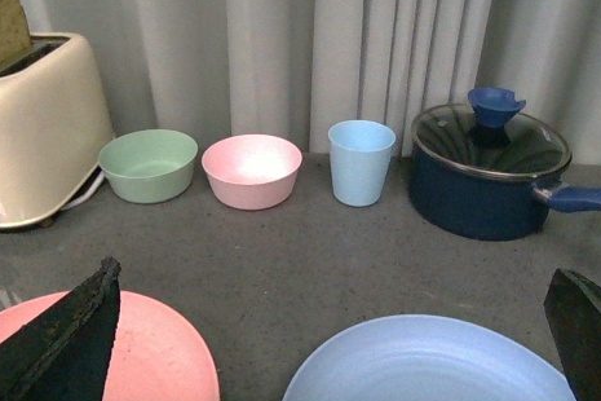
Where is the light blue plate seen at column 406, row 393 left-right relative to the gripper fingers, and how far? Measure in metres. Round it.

Right by 0.08 m.

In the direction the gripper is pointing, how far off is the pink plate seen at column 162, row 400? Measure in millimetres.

162 mm.

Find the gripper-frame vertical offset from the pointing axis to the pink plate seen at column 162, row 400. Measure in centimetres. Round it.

Down by 26 cm.

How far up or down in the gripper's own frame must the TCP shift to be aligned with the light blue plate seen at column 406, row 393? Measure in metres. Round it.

Down by 0.27 m.

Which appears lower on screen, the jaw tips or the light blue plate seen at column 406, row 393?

The light blue plate seen at column 406, row 393.

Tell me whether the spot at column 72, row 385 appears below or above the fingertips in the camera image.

Below.

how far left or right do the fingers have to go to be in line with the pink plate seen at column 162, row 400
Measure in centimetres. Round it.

Left by 10 cm.

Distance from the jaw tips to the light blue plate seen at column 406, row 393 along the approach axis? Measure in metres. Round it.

0.17 m.

